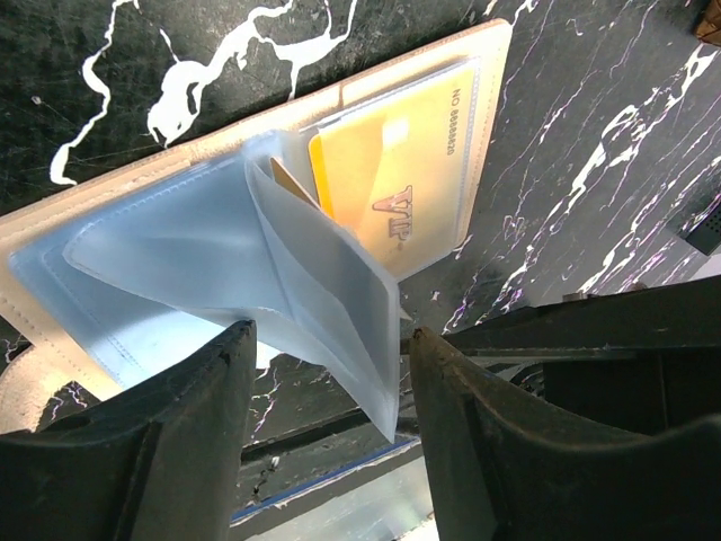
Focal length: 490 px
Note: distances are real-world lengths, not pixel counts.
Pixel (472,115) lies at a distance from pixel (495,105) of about 16 mm.
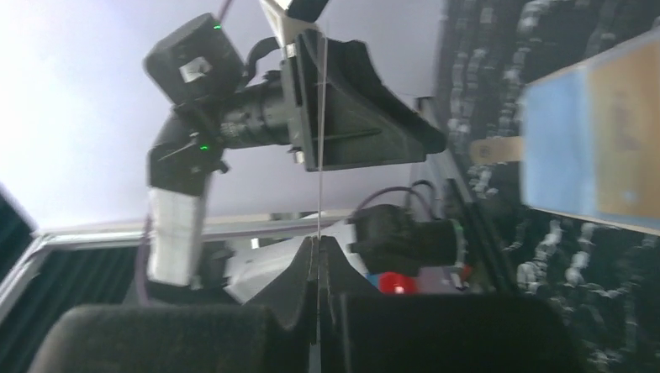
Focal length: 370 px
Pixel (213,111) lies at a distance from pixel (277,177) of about 459 mm.
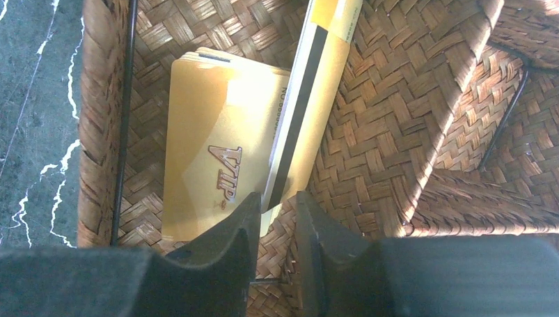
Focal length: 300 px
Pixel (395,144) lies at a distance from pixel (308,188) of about 75 mm.
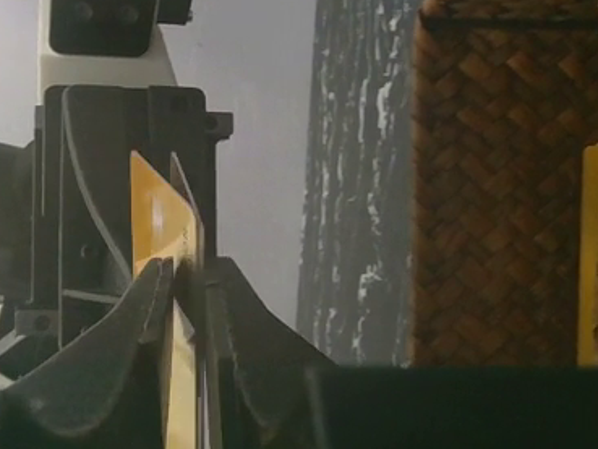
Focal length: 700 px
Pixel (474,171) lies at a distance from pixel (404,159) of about 236 mm.
